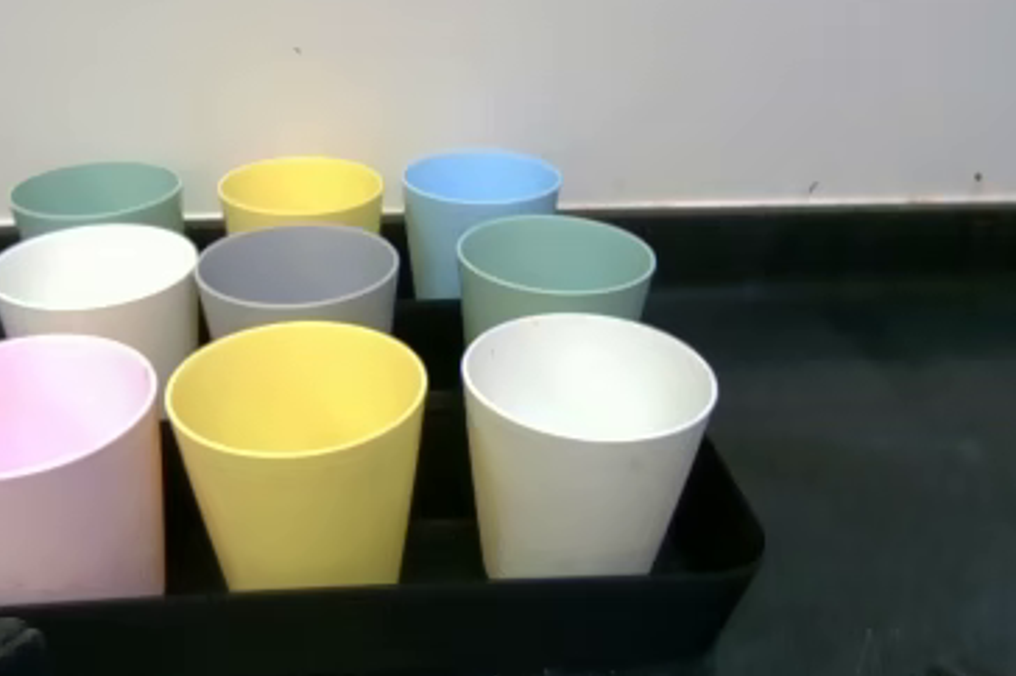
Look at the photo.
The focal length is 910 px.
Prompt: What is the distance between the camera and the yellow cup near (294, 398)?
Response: Roughly 29.6 cm.

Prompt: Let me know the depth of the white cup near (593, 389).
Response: 29.9 cm, roughly.

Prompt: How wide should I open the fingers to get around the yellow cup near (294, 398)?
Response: I'd estimate 6.3 cm.

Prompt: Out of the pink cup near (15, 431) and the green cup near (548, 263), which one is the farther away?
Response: My answer is the green cup.

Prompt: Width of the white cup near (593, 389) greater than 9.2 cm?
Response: nope

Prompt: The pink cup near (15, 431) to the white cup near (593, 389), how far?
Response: Just about 18.5 cm.

